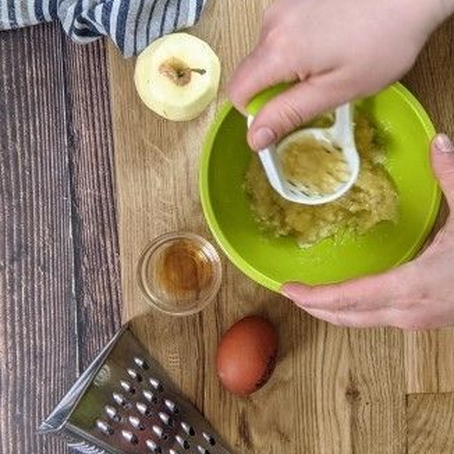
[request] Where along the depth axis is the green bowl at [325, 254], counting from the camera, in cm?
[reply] 106.9 centimetres
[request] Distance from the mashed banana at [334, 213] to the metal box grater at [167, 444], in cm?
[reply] 21.1 centimetres
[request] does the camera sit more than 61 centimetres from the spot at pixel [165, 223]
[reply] yes
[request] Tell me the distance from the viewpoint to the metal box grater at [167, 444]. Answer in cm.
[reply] 102.9 centimetres
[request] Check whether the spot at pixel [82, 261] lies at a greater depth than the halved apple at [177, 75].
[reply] yes
